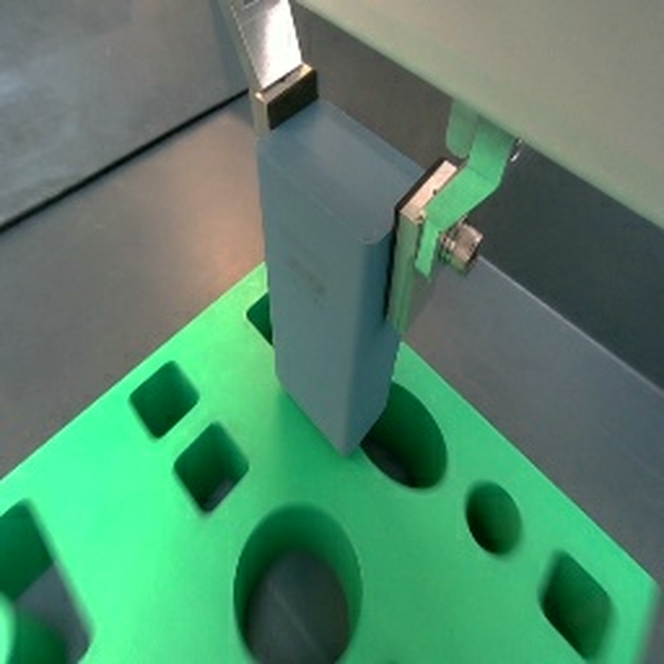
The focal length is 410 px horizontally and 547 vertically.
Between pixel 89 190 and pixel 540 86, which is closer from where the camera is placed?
pixel 540 86

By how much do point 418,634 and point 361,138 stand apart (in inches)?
5.55

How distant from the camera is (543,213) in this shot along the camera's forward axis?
0.966 ft

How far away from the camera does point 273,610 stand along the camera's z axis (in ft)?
0.665

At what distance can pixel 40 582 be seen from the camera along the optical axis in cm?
20.1

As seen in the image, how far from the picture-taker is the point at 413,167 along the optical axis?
0.398 ft

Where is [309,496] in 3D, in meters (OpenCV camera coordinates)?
(-0.007, 0.056, 0.182)

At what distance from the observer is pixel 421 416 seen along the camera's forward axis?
8.46 inches

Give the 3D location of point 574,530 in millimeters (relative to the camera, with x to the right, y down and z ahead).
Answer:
(114, 68, 183)

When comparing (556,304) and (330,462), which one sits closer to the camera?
(330,462)

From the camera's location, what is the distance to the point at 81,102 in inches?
13.94

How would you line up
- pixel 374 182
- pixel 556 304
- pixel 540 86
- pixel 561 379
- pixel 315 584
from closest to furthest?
pixel 540 86 < pixel 374 182 < pixel 315 584 < pixel 561 379 < pixel 556 304

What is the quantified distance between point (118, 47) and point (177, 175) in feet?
0.350

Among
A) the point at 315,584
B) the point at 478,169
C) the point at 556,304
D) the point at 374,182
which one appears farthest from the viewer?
the point at 556,304

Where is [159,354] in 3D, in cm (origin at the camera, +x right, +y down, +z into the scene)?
(-8.8, 0.9, 21.5)

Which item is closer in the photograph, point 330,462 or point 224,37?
point 330,462

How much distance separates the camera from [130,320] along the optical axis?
28.6 cm

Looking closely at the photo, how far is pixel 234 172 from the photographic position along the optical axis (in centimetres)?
37.9

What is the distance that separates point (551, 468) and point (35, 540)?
287 millimetres

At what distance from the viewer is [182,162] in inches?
14.98

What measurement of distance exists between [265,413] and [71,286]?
0.638 feet

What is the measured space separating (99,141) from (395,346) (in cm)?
33.4

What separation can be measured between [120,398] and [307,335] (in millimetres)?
107
